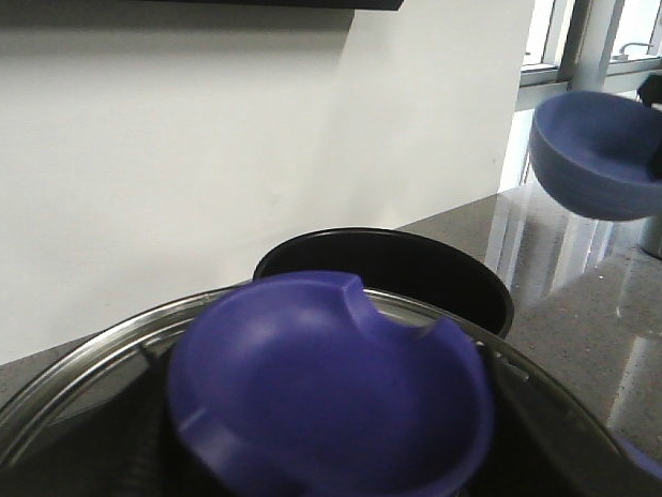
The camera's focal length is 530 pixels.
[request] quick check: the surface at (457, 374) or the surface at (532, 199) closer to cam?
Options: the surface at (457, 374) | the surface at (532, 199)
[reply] the surface at (457, 374)
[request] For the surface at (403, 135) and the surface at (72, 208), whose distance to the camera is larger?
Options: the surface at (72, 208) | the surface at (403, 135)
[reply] the surface at (403, 135)
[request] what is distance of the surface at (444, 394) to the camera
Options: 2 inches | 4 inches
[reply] 4 inches
